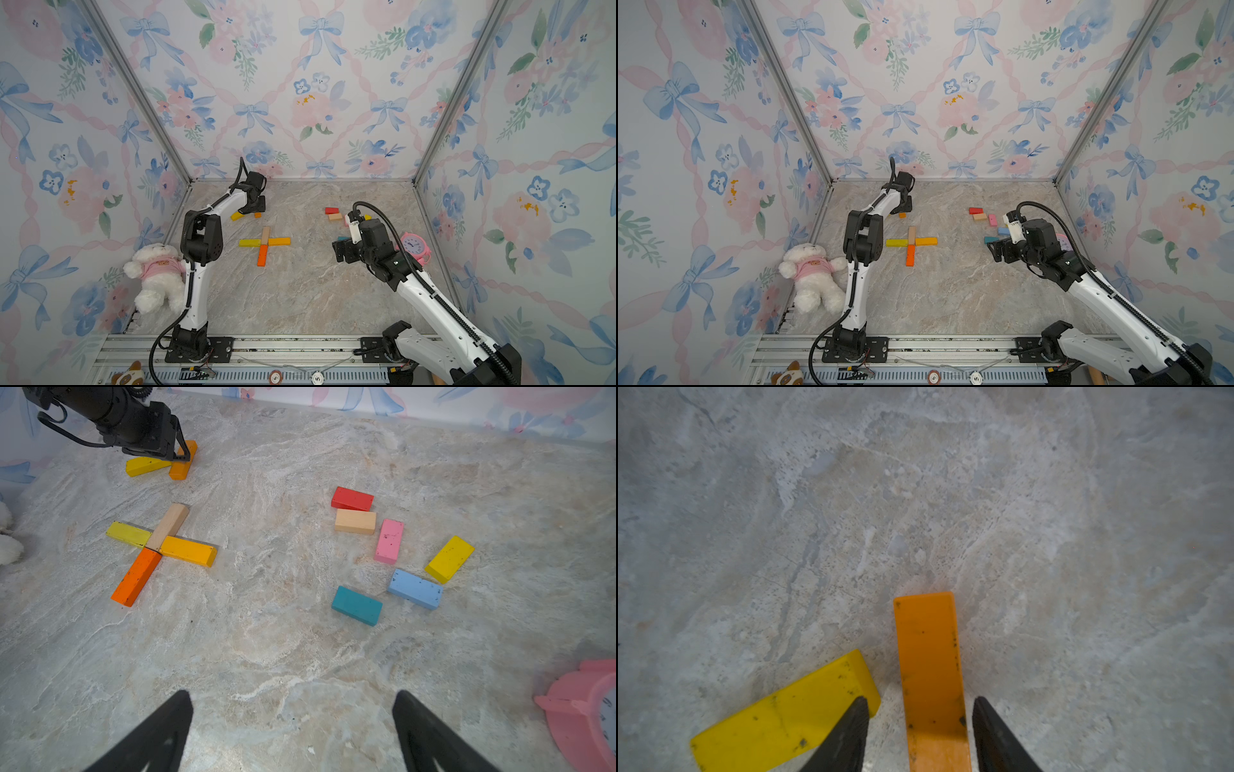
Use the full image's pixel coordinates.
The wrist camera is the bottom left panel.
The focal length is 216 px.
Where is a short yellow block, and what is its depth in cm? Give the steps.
Position in the image: (450, 558)
Edges: (434, 577), (464, 541)
Size in pixels = sqrt((464 - 434)^2 + (577 - 541)^2) = 47 px
Actual size: about 6.6 cm
Depth = focal length * actual size / size in pixels = 216 * 6.6 / 47 = 30.3 cm
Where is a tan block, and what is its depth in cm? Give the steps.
Position in the image: (168, 524)
Edges: (153, 550), (184, 504)
Size in pixels = sqrt((184 - 153)^2 + (550 - 504)^2) = 55 px
Actual size: about 8.9 cm
Depth = focal length * actual size / size in pixels = 216 * 8.9 / 55 = 35.0 cm
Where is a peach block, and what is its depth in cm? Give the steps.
Position in the image: (355, 521)
Edges: (335, 519), (375, 523)
Size in pixels = sqrt((375 - 335)^2 + (523 - 519)^2) = 40 px
Actual size: about 6.0 cm
Depth = focal length * actual size / size in pixels = 216 * 6.0 / 40 = 32.4 cm
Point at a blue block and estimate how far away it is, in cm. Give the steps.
Position in the image: (414, 588)
Edges: (411, 601), (421, 578)
Size in pixels = sqrt((421 - 411)^2 + (601 - 578)^2) = 25 px
Actual size: about 3.2 cm
Depth = focal length * actual size / size in pixels = 216 * 3.2 / 25 = 27.6 cm
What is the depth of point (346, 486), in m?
0.373
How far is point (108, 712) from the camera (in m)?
0.283
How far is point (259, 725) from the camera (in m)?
0.259
